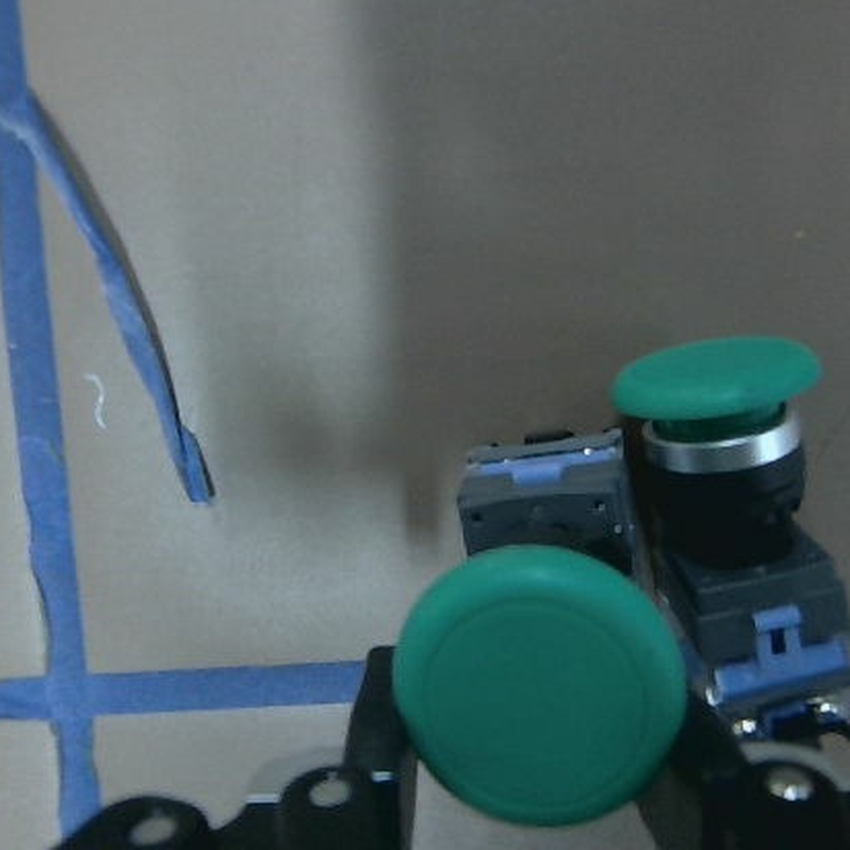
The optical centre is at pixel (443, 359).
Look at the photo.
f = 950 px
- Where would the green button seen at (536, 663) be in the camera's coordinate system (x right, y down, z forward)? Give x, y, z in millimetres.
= (12, 40, 127)
